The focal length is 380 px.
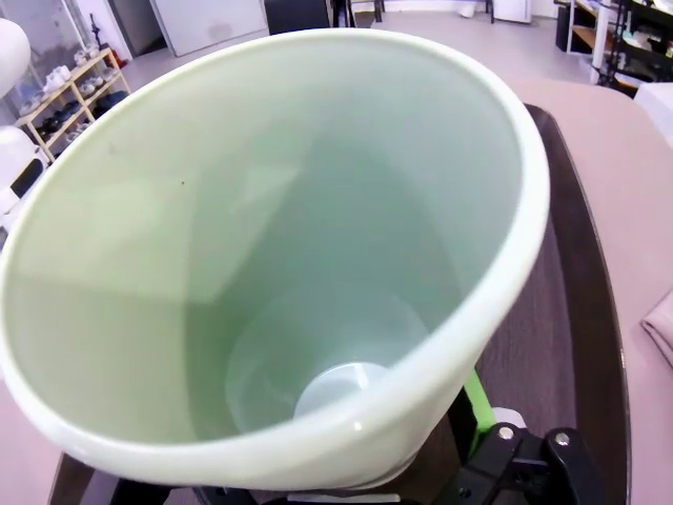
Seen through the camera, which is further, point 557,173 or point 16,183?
point 16,183

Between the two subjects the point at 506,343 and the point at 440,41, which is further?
the point at 440,41

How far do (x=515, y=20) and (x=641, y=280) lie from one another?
11.752ft

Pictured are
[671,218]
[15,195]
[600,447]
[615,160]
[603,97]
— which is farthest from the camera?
[15,195]

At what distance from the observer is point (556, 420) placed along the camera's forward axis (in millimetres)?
151

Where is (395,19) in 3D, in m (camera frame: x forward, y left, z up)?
(2.948, -0.491, 2.186)

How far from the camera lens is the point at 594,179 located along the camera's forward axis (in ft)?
0.791

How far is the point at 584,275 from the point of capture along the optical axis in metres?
0.188

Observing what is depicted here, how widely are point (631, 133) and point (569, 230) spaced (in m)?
0.175

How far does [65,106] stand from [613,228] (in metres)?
3.115

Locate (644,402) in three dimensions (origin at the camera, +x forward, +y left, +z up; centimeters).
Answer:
(14.4, -15.8, -7.3)

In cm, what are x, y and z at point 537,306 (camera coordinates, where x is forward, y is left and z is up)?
(19.0, -10.8, -2.5)

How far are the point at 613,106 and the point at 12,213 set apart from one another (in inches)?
28.03

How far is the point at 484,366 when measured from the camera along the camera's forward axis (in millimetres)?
177

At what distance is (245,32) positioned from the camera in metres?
3.228

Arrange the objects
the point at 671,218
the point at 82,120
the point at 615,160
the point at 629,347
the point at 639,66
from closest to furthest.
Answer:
the point at 629,347
the point at 671,218
the point at 615,160
the point at 639,66
the point at 82,120

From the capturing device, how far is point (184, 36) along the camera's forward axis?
321.4cm

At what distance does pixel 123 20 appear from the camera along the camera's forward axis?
3439 millimetres

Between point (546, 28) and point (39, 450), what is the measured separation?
3766 mm

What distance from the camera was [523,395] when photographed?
0.163m

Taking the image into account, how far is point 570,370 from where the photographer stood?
16.4 centimetres

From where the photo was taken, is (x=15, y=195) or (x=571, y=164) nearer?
(x=571, y=164)

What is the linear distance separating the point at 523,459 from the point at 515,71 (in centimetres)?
262.2
